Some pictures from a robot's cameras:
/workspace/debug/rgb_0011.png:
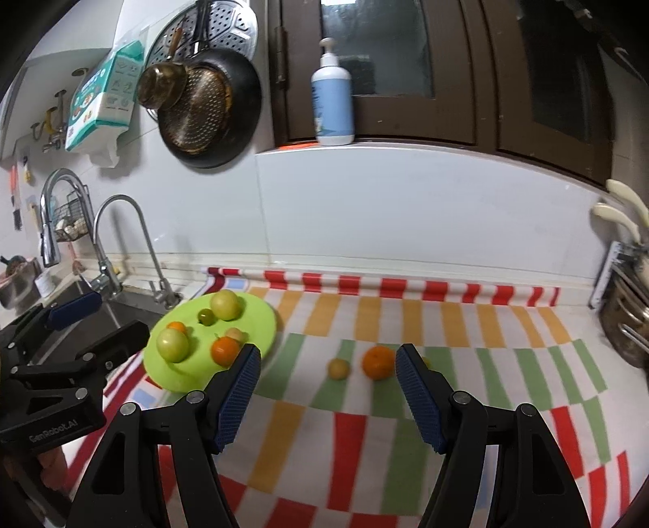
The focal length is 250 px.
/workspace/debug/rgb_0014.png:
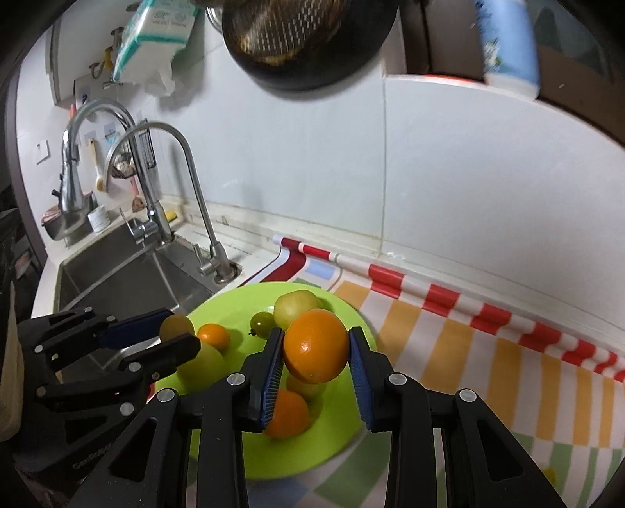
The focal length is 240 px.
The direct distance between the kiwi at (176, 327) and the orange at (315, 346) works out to 9.6 cm.
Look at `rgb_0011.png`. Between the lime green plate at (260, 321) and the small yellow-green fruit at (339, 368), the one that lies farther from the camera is the lime green plate.
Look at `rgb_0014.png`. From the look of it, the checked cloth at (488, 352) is 20.0 cm from the camera.
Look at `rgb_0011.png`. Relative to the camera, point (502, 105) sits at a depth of 27.8 cm.
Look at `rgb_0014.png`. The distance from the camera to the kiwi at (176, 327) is 13.5 cm.
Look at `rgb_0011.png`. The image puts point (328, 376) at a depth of 29.3 cm.
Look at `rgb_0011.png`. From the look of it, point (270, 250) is 45.7 cm from the camera.
